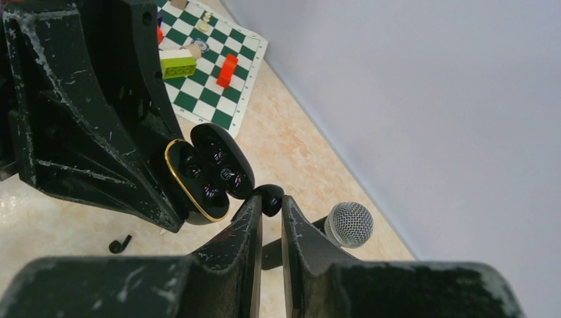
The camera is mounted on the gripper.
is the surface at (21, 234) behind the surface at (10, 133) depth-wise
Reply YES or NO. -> YES
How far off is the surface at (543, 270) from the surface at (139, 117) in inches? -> 28.2 inches
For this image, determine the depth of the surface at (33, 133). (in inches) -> 5.2 inches
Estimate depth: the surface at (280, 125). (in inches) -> 25.0 inches
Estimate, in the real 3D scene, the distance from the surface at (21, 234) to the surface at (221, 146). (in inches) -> 13.2 inches
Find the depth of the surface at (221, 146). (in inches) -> 6.6 inches
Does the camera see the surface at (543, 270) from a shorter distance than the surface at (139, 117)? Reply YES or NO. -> NO
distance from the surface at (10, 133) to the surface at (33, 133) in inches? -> 0.7 inches
